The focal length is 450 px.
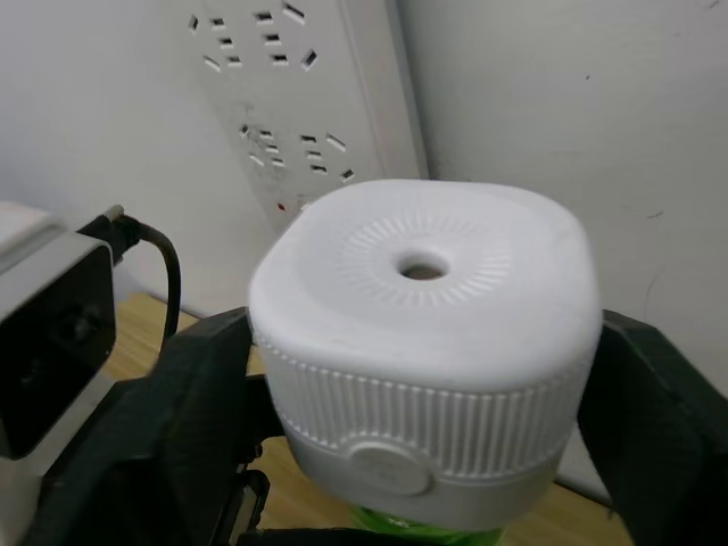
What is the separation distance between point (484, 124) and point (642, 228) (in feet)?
0.22

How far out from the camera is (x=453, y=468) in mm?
69

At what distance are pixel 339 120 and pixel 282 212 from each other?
72mm

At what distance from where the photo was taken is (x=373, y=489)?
0.08 metres

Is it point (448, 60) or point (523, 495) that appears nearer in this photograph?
point (523, 495)

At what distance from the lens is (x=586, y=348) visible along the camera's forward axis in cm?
6.5

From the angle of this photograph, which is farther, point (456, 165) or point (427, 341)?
point (456, 165)

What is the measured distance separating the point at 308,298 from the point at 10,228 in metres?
0.07

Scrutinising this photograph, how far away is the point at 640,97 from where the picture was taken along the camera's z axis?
0.420 ft

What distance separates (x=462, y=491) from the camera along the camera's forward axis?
0.239 ft

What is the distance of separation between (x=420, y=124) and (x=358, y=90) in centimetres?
3.8

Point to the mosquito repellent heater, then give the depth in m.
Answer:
[428, 340], 0.064 m

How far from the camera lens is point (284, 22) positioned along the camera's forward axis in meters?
0.13

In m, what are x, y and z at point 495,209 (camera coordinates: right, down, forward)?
(0.027, -0.013, 0.091)

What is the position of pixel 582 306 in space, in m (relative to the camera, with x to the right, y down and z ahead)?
(0.033, 0.005, 0.067)

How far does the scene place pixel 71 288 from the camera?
10.1 cm

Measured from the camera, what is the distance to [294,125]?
162mm

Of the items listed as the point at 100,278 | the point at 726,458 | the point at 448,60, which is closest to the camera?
the point at 726,458
